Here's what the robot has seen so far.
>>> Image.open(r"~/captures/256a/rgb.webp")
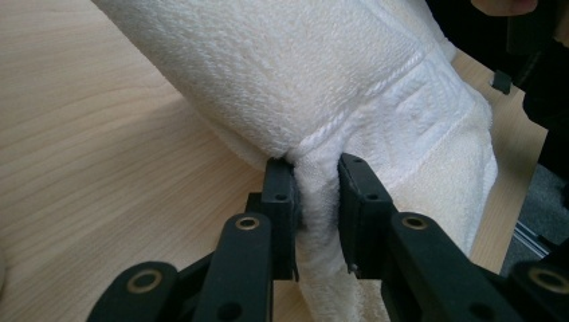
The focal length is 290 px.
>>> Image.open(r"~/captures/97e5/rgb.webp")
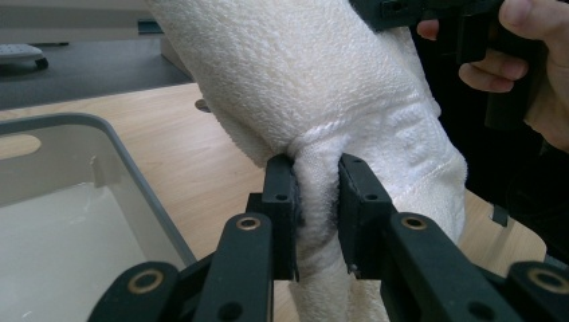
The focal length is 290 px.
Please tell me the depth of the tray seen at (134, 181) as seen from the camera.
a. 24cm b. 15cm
a

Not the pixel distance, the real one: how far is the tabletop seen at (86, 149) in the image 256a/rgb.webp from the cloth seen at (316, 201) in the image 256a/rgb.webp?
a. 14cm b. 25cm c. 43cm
a

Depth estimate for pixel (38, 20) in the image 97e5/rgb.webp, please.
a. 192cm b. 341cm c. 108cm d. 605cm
c

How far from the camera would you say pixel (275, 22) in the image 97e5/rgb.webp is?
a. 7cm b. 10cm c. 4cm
b

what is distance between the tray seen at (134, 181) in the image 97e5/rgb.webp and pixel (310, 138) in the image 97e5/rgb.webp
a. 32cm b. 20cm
b

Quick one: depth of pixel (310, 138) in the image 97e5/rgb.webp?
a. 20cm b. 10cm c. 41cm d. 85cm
b

